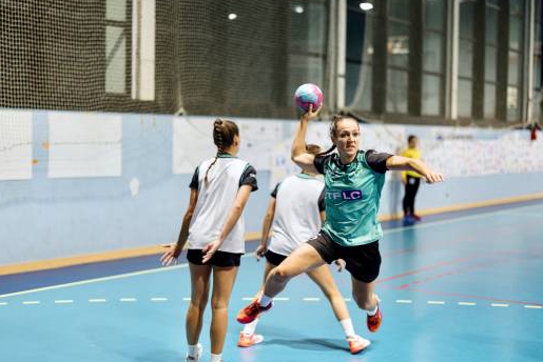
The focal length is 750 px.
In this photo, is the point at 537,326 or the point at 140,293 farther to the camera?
the point at 140,293

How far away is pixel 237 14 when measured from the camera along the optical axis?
41.2ft

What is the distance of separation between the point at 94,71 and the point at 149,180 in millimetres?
1700

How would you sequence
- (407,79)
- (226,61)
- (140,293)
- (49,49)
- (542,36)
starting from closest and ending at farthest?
(140,293) < (49,49) < (226,61) < (407,79) < (542,36)

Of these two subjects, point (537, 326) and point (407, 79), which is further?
point (407, 79)

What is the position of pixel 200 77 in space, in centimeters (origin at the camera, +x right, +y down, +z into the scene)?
(-110, -162, 1170)

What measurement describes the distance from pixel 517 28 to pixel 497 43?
1.54 meters

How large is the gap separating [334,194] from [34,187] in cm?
522

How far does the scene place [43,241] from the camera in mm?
9296

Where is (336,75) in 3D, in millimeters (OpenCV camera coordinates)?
(1288, -2089, 14797)

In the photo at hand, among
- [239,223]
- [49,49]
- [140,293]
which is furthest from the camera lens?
[49,49]

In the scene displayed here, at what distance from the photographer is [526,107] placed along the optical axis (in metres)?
22.7

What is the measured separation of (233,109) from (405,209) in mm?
4801

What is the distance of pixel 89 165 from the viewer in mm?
9789

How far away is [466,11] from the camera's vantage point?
66.1 feet

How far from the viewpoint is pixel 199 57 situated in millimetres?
11705

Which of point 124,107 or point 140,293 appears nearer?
point 140,293

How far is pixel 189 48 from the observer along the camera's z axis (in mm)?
11467

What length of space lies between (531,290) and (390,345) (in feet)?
9.70

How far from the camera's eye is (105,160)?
1000 centimetres

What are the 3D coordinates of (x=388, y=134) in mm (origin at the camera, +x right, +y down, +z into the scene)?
(2477, -994, 15927)

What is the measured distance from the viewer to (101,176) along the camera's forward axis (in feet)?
32.6

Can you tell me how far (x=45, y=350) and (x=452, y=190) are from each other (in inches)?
547
